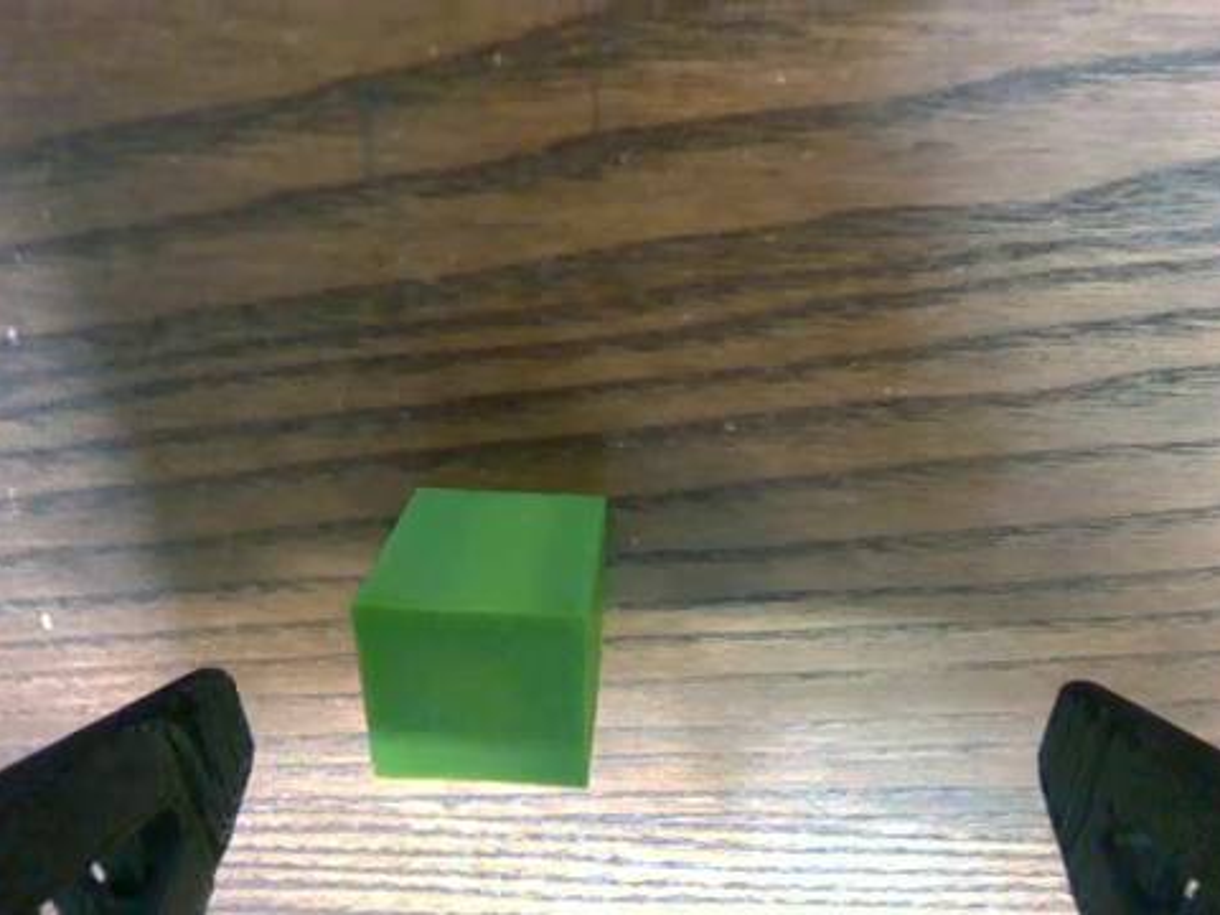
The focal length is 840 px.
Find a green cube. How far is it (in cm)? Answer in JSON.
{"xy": [481, 634], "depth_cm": 8.8}
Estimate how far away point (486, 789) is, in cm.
13.6
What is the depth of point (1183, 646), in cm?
11.9
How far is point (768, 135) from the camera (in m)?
0.09
